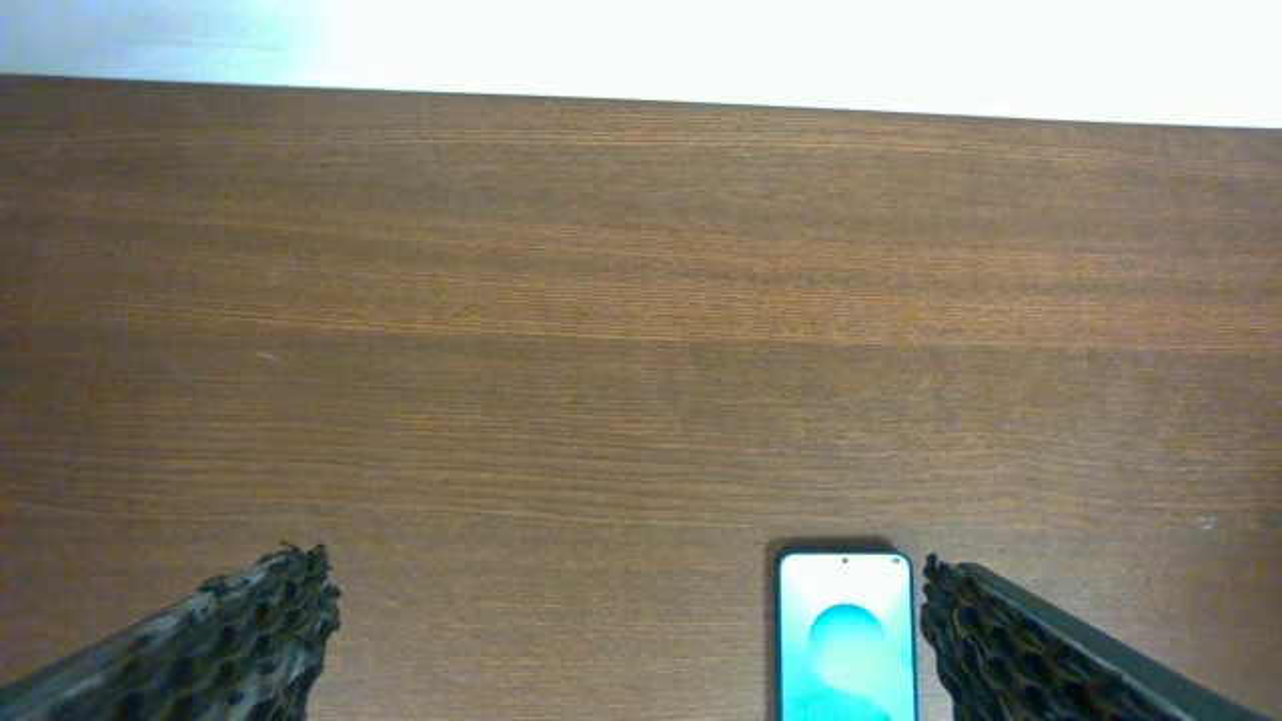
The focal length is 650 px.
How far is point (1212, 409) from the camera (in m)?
0.392
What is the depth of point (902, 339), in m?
0.388
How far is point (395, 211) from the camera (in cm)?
38.2
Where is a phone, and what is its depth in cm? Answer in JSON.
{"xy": [848, 631], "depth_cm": 35.2}
